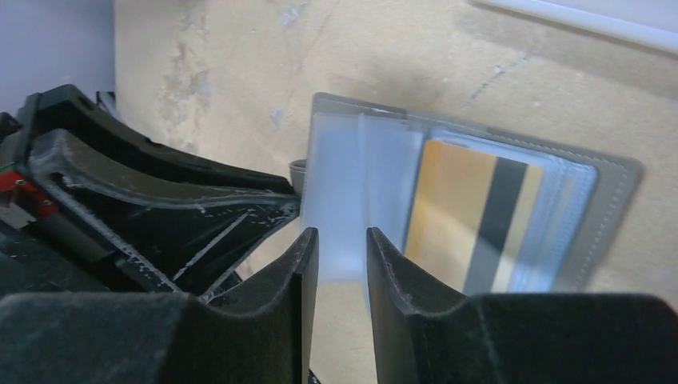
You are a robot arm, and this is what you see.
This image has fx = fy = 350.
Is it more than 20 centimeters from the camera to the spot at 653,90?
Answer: No
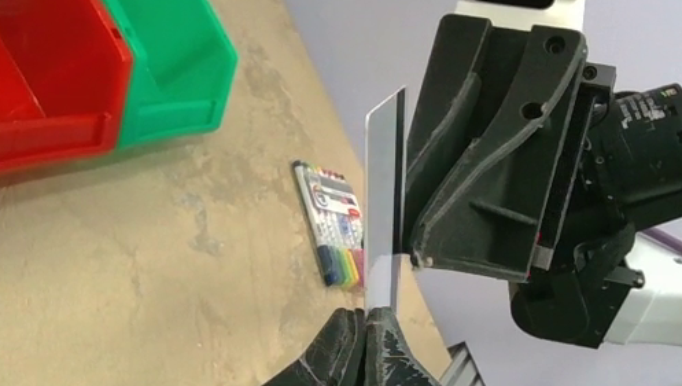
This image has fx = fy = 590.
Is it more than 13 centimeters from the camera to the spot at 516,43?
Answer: Yes
